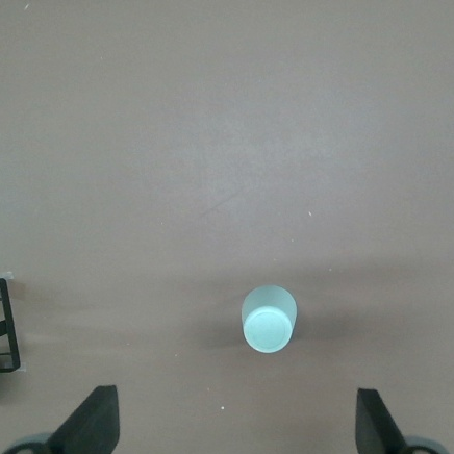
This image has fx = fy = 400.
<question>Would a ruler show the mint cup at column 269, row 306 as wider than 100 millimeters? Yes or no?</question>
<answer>No</answer>
